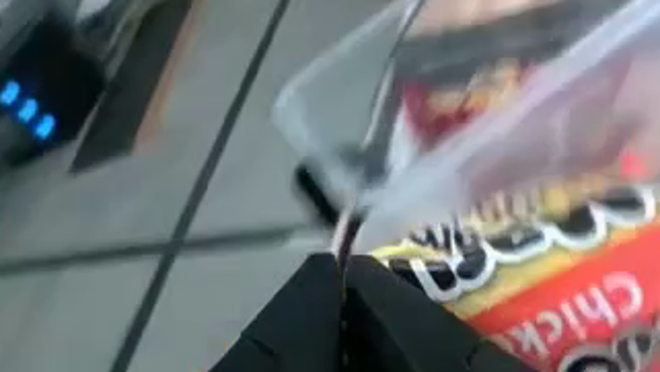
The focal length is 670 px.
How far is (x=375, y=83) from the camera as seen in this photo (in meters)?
0.536

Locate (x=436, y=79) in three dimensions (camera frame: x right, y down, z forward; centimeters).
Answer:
(8.5, -8.6, 54.2)

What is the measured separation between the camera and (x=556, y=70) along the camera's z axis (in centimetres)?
39.8

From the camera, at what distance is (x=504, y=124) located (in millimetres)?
397

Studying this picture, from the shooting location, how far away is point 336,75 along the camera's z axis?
1.736ft

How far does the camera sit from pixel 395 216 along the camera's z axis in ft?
1.291

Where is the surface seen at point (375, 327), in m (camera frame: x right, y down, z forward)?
(0.005, 0.017, 0.083)

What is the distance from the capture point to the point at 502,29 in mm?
547

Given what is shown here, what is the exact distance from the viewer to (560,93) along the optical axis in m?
0.397

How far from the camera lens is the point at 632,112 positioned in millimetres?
425

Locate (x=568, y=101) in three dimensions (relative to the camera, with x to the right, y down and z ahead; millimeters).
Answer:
(140, -50, 402)

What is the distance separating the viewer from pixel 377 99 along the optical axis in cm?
53.8
